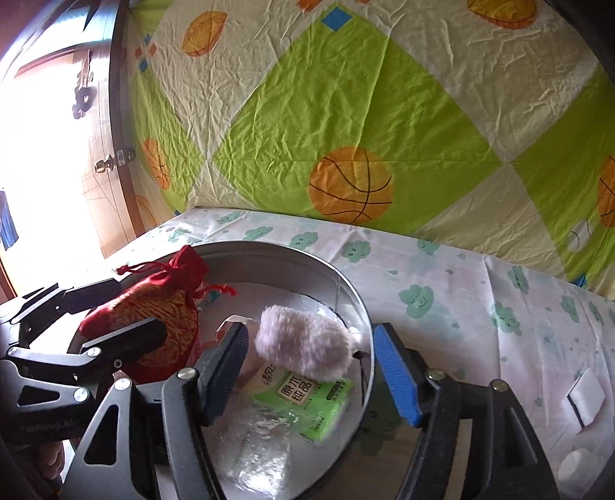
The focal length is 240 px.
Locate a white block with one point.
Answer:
[584, 396]

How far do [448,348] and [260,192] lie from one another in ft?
1.381

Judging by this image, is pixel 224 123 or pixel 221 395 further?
pixel 224 123

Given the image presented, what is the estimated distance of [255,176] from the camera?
433 mm

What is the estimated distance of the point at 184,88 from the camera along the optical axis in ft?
1.195

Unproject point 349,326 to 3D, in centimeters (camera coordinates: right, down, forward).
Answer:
(3.6, 5.5, 20.7)

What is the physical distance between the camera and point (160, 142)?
481 mm

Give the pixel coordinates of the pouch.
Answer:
(163, 316)

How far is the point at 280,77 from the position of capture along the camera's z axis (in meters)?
0.297

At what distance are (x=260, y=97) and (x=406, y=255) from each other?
0.364m

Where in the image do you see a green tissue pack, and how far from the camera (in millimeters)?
[304, 396], 138 millimeters

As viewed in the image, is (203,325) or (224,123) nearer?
(203,325)

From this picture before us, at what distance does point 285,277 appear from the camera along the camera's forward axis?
26.1 cm

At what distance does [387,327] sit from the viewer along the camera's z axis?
106 mm

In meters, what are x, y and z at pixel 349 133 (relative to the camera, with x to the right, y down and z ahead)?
(0.060, -0.197, 0.313)

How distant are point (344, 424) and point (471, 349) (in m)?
0.158

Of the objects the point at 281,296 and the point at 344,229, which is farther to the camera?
the point at 344,229

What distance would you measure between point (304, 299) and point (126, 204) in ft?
2.484

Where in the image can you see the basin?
[346, 277]

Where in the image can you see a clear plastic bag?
[258, 454]

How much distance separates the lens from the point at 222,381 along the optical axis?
0.257 ft

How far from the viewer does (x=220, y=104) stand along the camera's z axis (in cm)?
36.2
